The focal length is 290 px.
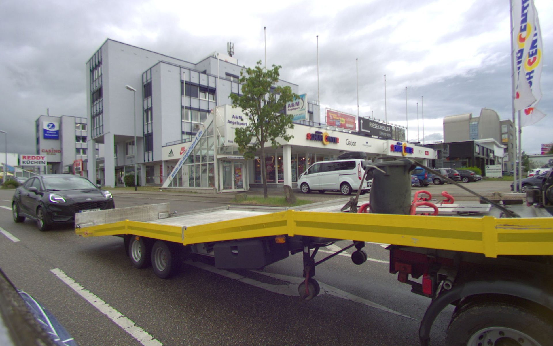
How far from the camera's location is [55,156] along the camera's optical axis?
70784mm

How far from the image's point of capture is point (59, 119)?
71.7 m

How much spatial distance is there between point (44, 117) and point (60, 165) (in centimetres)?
1173

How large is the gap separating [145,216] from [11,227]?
478 cm

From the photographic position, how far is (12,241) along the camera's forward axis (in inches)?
259

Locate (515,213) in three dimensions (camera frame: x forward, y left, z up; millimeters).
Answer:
(2184, -1847, -305)

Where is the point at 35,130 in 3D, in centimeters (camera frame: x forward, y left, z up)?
(7572, 6231, 1066)

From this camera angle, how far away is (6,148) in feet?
153

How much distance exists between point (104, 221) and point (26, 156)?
59.9 metres

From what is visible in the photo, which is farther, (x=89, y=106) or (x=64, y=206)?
(x=89, y=106)

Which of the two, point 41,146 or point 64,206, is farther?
point 41,146

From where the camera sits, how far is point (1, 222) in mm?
9478

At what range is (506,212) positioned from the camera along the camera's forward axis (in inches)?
80.8

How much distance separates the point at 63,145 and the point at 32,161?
803 inches

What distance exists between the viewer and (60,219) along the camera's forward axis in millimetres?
7527

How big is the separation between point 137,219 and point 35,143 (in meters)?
91.1

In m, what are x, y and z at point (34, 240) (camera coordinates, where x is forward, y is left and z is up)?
(6.68, 5.52, -1.55)

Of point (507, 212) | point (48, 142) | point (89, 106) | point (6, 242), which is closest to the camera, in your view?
point (507, 212)

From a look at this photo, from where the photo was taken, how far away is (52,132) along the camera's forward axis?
230ft

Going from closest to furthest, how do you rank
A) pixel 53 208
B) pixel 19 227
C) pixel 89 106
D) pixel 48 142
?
pixel 53 208, pixel 19 227, pixel 89 106, pixel 48 142

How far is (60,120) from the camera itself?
71788 mm

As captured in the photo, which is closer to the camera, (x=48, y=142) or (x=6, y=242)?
(x=6, y=242)

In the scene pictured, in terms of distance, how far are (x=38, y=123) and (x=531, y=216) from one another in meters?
94.1
